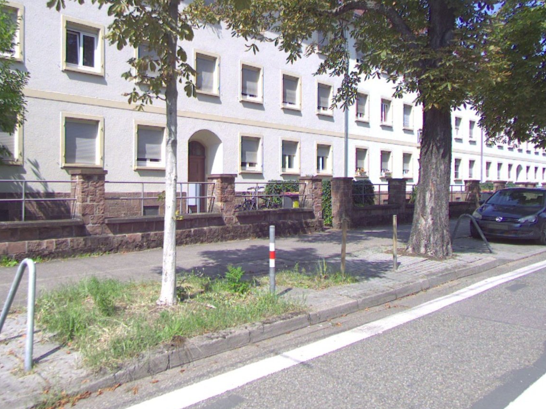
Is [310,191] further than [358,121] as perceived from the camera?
No

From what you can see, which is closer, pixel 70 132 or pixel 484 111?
pixel 70 132

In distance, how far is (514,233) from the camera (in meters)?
13.5

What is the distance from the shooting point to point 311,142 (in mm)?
24033

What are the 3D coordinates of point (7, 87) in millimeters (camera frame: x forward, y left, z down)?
(10719, 6494, -2764)

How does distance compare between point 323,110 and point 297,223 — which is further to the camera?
point 323,110

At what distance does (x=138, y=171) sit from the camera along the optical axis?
645 inches

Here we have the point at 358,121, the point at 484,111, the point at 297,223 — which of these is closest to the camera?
the point at 297,223

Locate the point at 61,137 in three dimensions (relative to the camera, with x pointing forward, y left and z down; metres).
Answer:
(14.13, 6.65, -2.05)

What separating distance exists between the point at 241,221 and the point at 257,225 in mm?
520

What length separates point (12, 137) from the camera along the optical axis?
13099 mm

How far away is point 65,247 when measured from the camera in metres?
8.28

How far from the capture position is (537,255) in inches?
443

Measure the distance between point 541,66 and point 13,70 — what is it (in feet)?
55.7

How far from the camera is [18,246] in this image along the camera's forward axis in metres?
7.62

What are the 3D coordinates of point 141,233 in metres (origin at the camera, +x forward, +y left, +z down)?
(9.58, 2.72, 0.59)

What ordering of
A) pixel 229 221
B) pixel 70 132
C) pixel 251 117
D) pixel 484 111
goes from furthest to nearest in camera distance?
pixel 251 117 → pixel 484 111 → pixel 70 132 → pixel 229 221

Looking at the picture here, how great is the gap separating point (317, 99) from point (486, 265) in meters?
16.1

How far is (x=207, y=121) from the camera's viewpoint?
18766 mm

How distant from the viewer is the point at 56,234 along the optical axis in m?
8.19

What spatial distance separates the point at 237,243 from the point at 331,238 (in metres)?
2.66

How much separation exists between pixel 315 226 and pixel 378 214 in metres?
3.49

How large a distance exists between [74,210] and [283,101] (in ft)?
49.9
